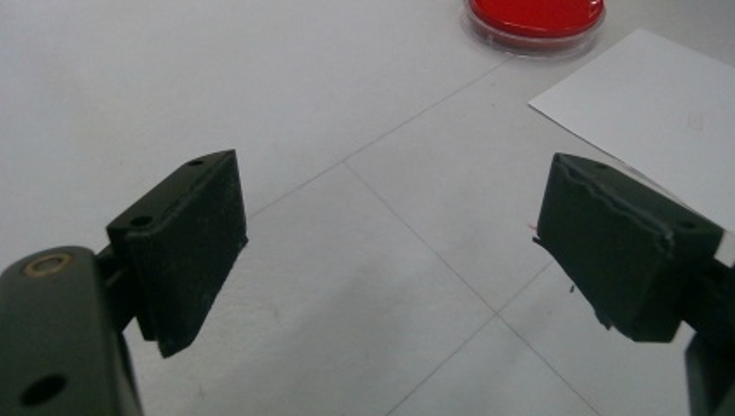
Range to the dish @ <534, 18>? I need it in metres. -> about 0.213 m
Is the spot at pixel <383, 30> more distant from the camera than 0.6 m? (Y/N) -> N
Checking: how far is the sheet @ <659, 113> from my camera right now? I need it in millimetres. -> about 184 mm
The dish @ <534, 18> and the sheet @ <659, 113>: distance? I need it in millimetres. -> about 84 mm
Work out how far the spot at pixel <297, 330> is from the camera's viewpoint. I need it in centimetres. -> about 13.1 cm
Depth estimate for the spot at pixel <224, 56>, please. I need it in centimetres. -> about 22.3 cm
